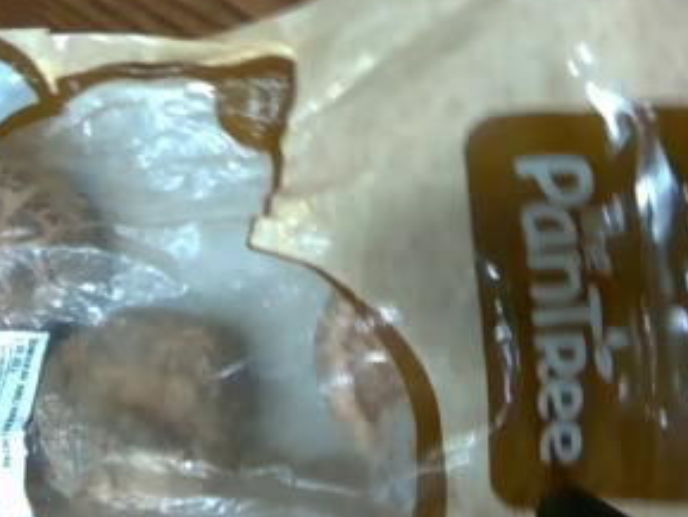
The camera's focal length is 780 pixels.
**Question:** Any idea how far point (632, 63) is from point (567, 248), in inches?
**Answer:** 1.5 inches

**Question:** Is point (567, 248) nearer to the camera than point (213, 494), or the other way round?
**Answer:** point (567, 248)

**Question:** Work out how much farther point (17, 222) lies from the camera than point (627, 72) does. In inches, please.
**Answer:** 1.3 inches

**Question:** Quick check: how far is point (84, 449) from point (17, 222), in inches?
**Answer:** 2.2 inches

